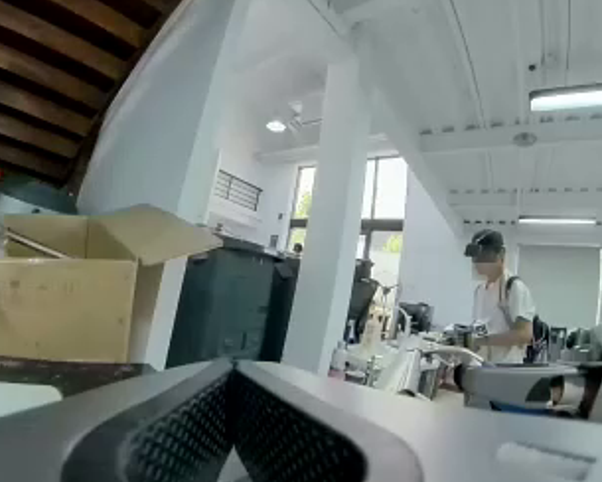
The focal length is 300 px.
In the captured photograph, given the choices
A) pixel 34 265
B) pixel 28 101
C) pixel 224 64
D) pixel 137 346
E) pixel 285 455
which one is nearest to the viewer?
pixel 285 455

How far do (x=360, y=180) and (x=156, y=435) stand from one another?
1727 mm

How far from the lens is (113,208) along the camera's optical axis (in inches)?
56.84

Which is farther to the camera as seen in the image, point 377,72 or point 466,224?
point 466,224

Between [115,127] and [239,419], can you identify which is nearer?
[239,419]

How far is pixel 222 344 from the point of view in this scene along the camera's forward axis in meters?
1.273

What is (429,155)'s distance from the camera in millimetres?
3201

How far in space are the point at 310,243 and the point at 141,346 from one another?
3.367 ft

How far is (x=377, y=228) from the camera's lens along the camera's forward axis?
229.17 inches

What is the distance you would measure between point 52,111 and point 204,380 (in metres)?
2.326

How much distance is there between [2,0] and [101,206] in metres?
1.404

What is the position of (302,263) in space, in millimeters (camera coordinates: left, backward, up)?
(-13, -1677, -127)

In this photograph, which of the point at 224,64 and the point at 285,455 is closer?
the point at 285,455

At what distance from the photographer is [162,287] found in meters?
0.983

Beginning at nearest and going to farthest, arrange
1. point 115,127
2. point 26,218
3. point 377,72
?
point 26,218
point 115,127
point 377,72

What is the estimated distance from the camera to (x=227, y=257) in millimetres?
1289

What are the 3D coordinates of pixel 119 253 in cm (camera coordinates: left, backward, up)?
(52.9, -76.9, -4.4)

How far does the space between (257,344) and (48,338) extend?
1.075 m

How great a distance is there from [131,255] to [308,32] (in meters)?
1.639

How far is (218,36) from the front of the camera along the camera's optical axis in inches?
46.29

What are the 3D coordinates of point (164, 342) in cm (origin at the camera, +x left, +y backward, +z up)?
(49.1, -100.2, -39.0)

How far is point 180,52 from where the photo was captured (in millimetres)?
1401

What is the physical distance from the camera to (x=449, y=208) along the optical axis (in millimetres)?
4793
